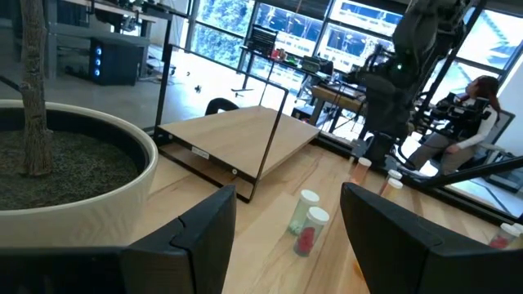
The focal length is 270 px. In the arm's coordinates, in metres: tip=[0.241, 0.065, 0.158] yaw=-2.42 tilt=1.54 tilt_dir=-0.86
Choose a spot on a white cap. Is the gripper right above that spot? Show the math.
White cap: pixel (316, 215)
Where the gripper would land: below the image
Gap right in the image ≈ 0.092 m
Gap up in the image ≈ 0.176 m
Image right, in the arm's axes = (cos(yaw), sin(yaw)) = (cos(-2.42), sin(-2.42)) = (-0.751, -0.661)
Image up, in the arm's axes = (-sin(yaw), cos(yaw)) = (0.661, -0.751)
Move = gap right × image right + gap up × image up = 0.092 × (-0.751, -0.661) + 0.176 × (0.661, -0.751) = (0.047, -0.193) m
Target = tip + move = (0.241, 0.065) + (0.047, -0.193) = (0.288, -0.128) m
Length of the move = √(0.047² + (-0.193)²) = 0.199 m
Lined up (within 0.02 m)? 0.199 ≥ 0.02, so no
